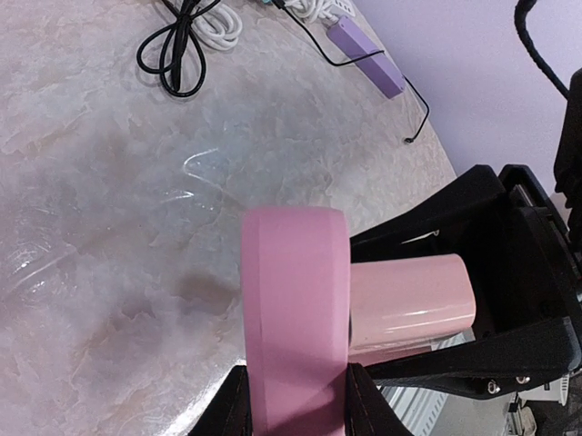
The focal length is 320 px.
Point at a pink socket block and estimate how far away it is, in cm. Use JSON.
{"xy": [296, 247], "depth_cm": 8.5}
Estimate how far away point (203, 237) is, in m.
0.25
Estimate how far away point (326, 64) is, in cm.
41.6
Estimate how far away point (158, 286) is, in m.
0.22
